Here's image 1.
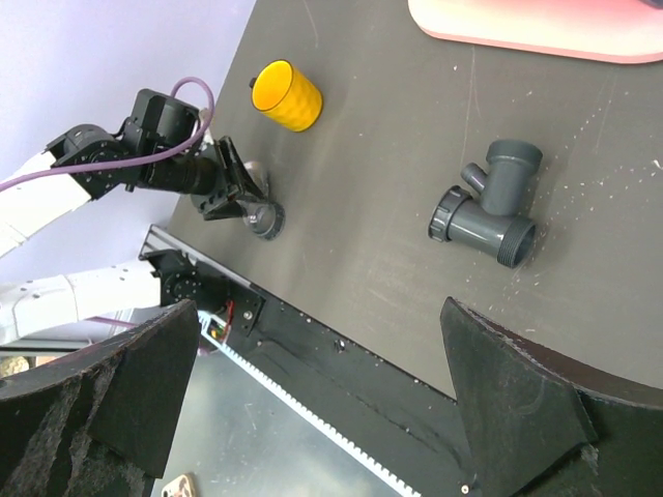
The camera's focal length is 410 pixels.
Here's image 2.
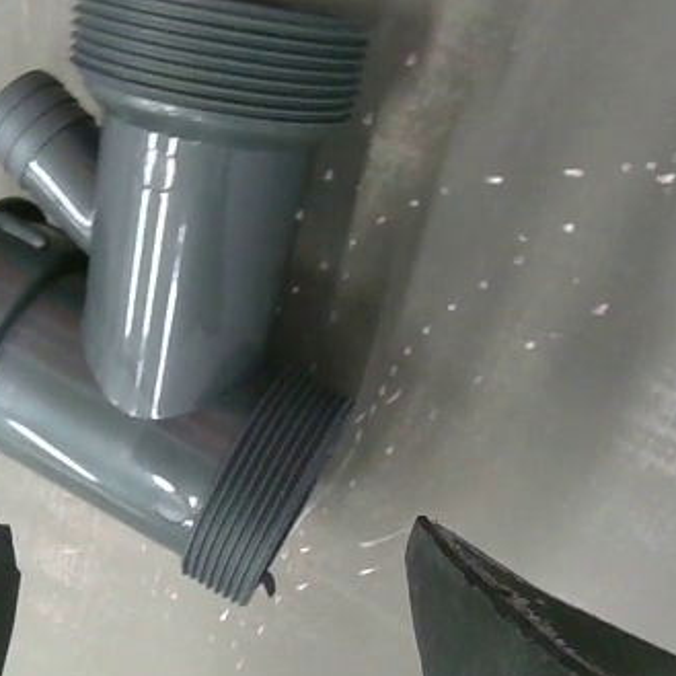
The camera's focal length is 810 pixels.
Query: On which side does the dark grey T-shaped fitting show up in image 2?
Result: Left
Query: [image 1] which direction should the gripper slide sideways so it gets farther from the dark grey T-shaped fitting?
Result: Left
